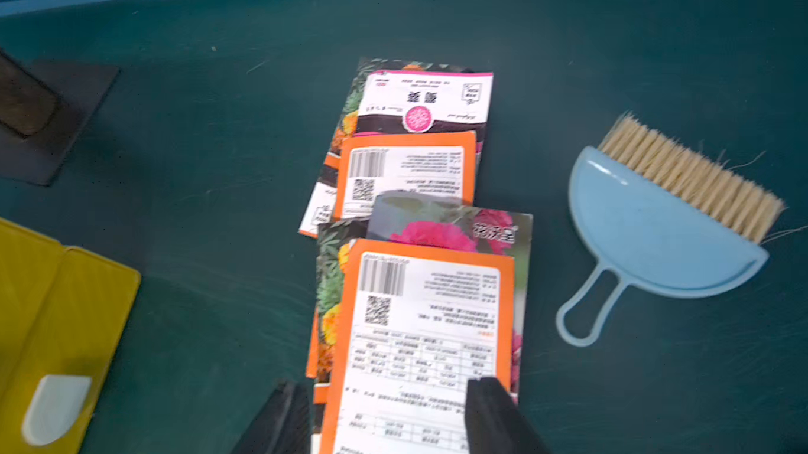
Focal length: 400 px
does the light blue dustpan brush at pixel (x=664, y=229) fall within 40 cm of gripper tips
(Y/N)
Y
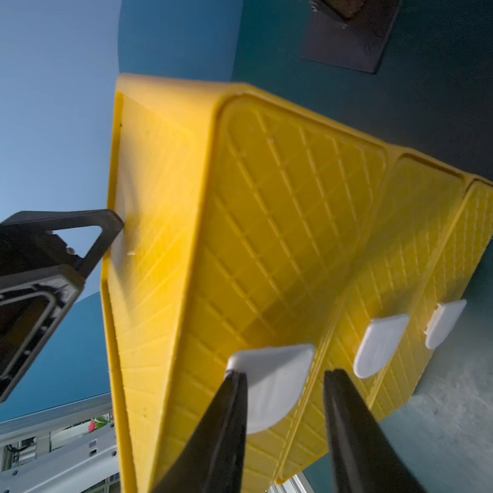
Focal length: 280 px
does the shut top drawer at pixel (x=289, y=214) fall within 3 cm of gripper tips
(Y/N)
N
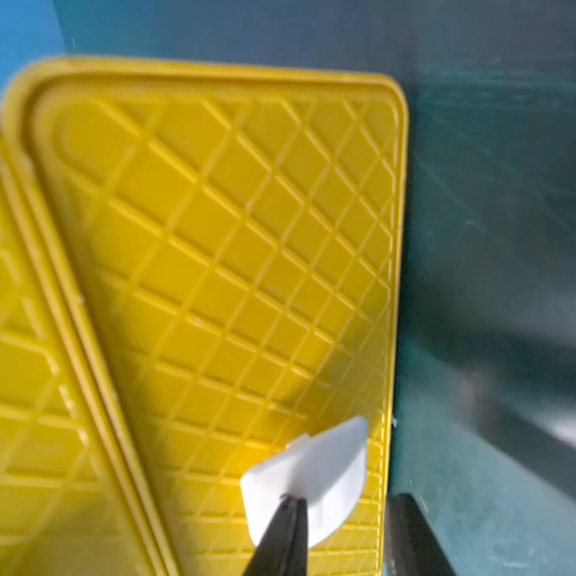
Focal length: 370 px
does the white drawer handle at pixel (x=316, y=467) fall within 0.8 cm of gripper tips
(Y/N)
N
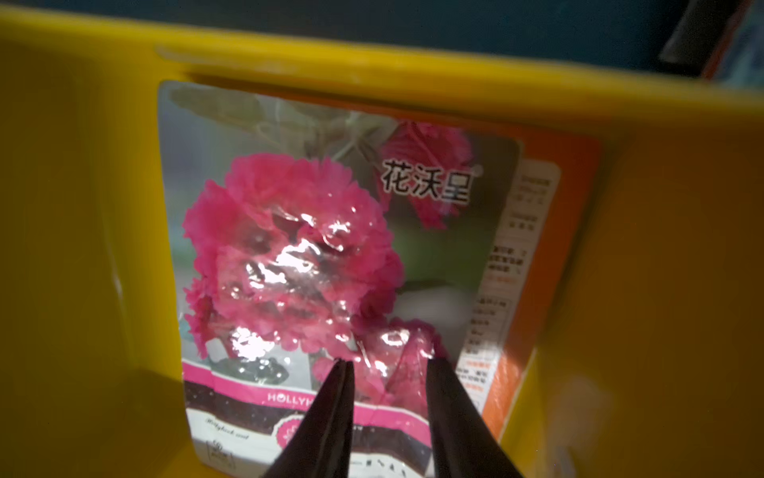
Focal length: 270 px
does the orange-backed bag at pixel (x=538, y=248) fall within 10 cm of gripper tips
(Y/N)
Y
